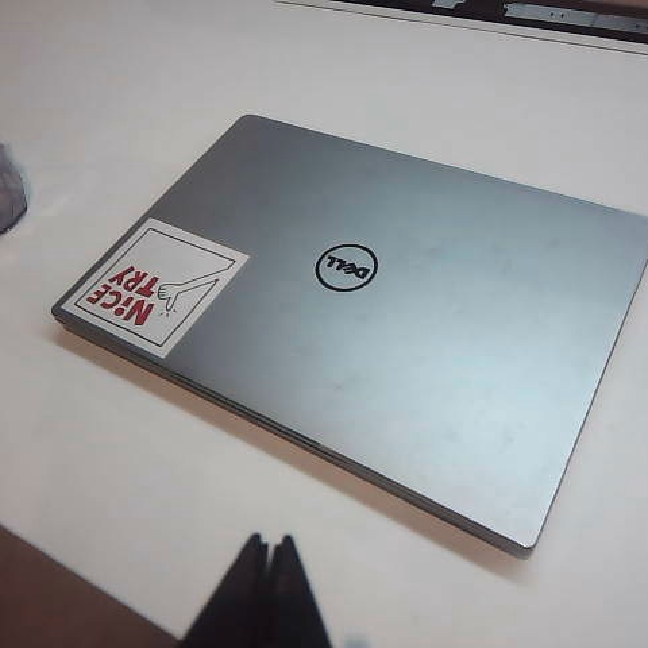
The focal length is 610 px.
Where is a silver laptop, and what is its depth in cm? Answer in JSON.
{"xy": [411, 316], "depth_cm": 36.4}
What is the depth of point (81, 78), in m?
0.617
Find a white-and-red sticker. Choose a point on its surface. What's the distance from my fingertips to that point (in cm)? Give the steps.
Where the fingertips would meet: at (273, 560), depth ≈ 9.6 cm
White-and-red sticker: at (155, 284), depth ≈ 40.6 cm
Ahead = object depth - fingertip depth = 40.6 - 9.6 = 31.0 cm
Right of the fingertips ≈ -10.6 cm
Down from the fingertips ≈ -6.2 cm
Total distance = √(ahead² + right² + down²) = √(31.0² + (-10.6)² + (-6.2)²) = 33.3 cm
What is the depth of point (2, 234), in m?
0.489
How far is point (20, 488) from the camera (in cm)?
35.1
